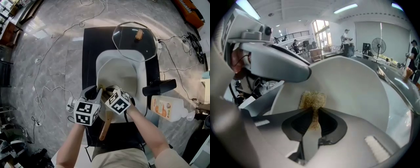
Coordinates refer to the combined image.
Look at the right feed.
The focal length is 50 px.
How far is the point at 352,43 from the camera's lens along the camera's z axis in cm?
222.2

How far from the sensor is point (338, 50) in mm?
3059

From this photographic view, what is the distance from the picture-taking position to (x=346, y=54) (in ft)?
8.43

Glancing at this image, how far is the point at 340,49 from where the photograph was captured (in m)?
2.98

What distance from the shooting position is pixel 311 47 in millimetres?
2681

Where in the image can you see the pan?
[354, 82]

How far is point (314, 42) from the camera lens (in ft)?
11.10

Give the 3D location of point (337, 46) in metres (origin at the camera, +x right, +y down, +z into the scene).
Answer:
(1.611, -2.677, 2.992)

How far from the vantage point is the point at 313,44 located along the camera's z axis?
3443mm

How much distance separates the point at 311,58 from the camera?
275.7 centimetres

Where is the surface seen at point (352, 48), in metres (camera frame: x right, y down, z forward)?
(2.346, -2.200, 2.353)
